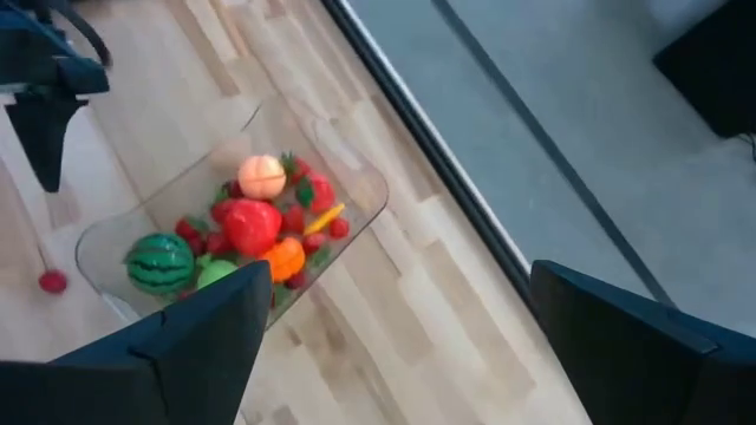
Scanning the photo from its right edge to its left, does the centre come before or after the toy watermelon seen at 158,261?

Before

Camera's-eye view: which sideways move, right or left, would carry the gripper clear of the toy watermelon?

Right

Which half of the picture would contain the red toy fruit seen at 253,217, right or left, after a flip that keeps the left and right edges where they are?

Left

